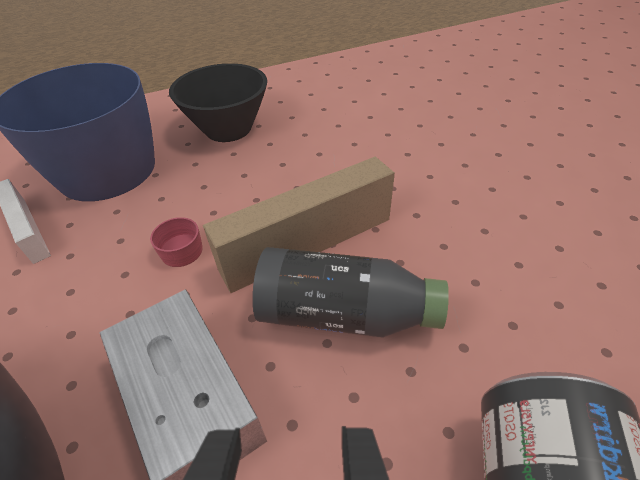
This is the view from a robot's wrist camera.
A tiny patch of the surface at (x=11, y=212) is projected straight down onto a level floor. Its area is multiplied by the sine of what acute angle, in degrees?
90
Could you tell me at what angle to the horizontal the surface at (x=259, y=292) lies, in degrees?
48
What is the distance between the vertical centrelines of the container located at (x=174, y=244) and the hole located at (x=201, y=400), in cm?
14.3
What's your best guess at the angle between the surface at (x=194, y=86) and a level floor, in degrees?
66
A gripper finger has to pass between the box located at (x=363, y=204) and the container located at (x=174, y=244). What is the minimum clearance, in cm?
2.1
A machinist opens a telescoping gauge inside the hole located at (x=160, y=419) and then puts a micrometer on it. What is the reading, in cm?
0.5
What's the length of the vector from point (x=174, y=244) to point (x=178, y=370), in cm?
13.3
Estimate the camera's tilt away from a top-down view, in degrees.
43
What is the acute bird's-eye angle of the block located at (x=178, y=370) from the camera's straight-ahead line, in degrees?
32
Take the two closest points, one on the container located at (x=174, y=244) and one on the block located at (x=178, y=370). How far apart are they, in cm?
5.1
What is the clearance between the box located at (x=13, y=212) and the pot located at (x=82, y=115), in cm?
2.2
